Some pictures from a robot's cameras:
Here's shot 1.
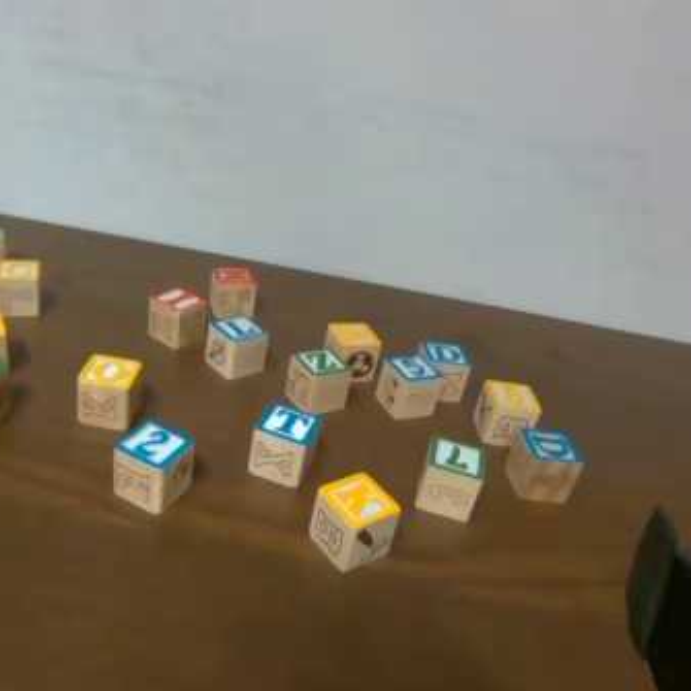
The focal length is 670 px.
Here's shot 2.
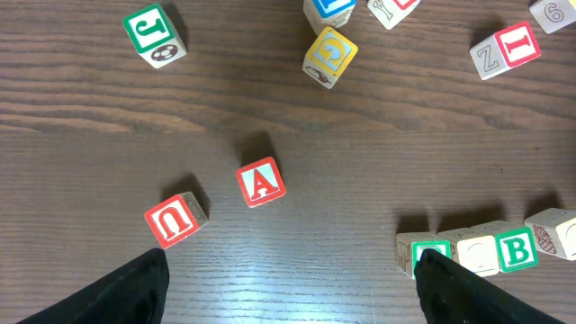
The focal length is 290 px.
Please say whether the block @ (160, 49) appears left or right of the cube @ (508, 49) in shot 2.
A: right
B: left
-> B: left
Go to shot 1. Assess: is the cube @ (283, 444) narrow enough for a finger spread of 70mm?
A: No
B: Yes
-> B: Yes
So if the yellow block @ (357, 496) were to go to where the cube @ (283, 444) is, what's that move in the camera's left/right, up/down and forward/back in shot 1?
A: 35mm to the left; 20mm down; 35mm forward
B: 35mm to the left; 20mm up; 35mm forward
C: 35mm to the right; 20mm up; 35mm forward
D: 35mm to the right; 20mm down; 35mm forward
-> B: 35mm to the left; 20mm up; 35mm forward
